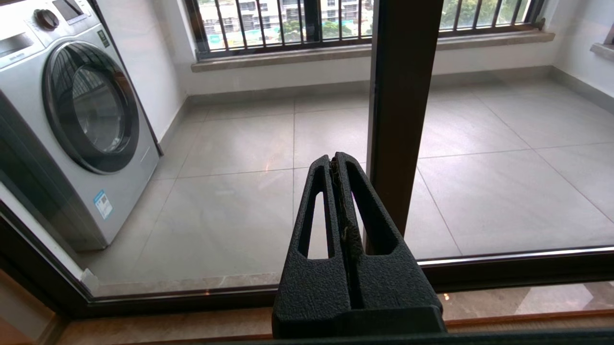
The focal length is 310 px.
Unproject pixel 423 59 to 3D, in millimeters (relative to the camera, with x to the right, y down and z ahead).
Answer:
(182, -179, 479)

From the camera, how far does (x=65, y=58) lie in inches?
38.95

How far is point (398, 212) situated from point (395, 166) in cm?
13.2

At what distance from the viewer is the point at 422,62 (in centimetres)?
48.1

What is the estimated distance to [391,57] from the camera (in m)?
0.477

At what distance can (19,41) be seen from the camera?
0.851 meters

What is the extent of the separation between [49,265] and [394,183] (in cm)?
90.4

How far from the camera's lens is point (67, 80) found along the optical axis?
98.7cm

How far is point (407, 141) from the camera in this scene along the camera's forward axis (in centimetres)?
57.2

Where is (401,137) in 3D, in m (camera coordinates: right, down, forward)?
(0.172, -0.067, 0.567)

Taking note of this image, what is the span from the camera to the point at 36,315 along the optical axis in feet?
2.902

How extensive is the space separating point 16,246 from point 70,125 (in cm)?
40.8

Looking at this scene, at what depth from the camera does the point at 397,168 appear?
2.004 ft

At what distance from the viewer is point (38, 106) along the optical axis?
2.925ft

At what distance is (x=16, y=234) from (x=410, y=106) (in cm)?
93.3

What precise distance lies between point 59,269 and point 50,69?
0.595 m

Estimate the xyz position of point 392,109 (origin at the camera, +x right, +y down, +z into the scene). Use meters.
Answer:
(0.146, -0.112, 0.531)

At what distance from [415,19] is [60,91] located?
3.481ft
